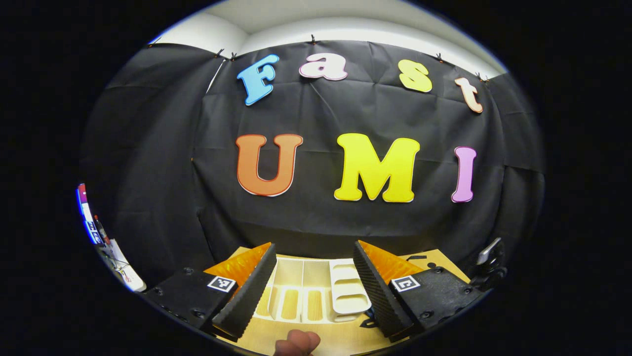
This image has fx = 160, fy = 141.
Along the viewing direction, how far away is the spot at pixel 208,259?
~72.5 cm
How far is the spot at pixel 323,84 away from the spot at pixel 211,208?
~96.2 cm
From the camera, how far is the spot at pixel 289,194?
~66.5 cm
What's the depth to the spot at pixel 279,141?
~67.2 cm
Looking at this photo, what's the depth of the spot at pixel 422,134?
~53.5 cm
In this picture, how far from the camera is the spot at pixel 211,208?
~74.3 cm
Report the point-to-point distance between the spot at pixel 279,141 and the spot at pixel 289,194.
~27.1 cm
